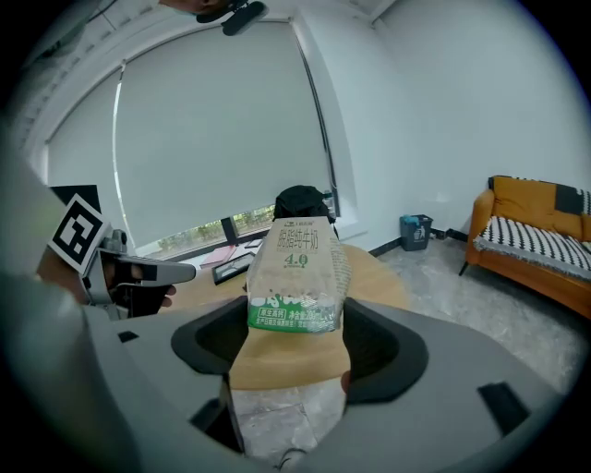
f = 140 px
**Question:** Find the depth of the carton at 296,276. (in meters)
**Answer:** 0.089 m.

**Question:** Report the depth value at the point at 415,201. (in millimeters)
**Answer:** 1130 mm.

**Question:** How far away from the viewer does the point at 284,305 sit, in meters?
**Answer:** 0.076 m.

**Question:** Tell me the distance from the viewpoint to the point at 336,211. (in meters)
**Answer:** 1.192 m.

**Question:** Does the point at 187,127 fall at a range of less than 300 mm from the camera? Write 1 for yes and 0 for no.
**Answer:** 0

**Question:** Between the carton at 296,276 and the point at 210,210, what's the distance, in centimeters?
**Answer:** 100.9 cm.

